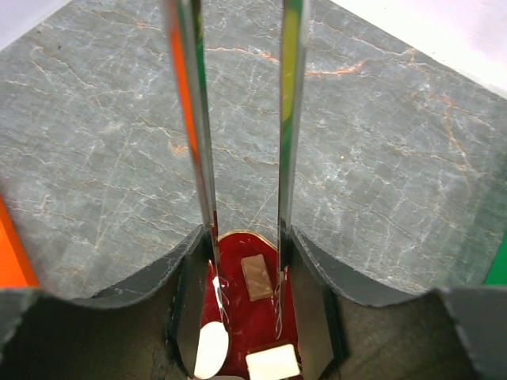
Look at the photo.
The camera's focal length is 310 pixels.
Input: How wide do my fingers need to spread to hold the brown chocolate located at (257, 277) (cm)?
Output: approx. 1.9 cm
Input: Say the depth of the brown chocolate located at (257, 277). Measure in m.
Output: approx. 0.253 m
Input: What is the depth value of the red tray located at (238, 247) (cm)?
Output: approx. 26.6 cm
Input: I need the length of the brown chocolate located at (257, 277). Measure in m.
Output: approx. 0.034 m
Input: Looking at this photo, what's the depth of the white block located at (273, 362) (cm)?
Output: approx. 22.8 cm
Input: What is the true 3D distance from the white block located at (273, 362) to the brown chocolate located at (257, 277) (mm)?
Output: approx. 63 mm
